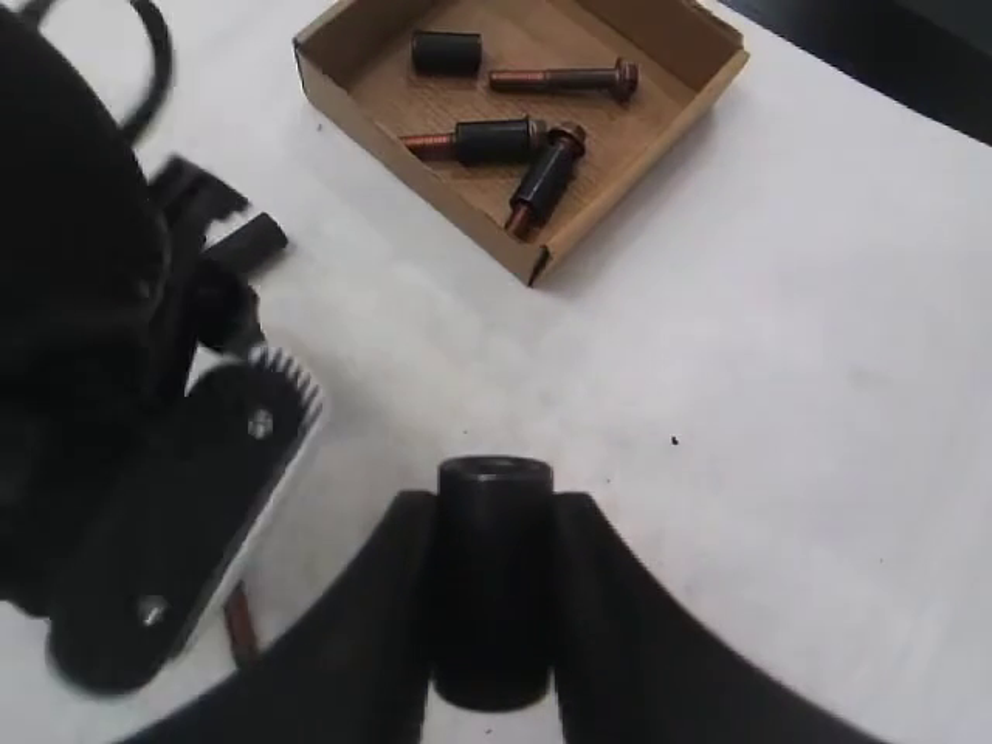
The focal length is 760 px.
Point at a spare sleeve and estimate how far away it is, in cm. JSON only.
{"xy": [445, 51], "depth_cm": 37.8}
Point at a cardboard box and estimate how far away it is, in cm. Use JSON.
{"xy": [636, 171], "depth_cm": 33.2}
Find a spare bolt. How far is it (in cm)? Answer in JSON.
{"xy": [566, 76], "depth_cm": 38.3}
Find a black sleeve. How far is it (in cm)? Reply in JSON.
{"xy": [493, 597], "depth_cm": 10.5}
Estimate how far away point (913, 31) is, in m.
0.439
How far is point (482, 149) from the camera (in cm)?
36.4
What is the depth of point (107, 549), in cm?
14.9
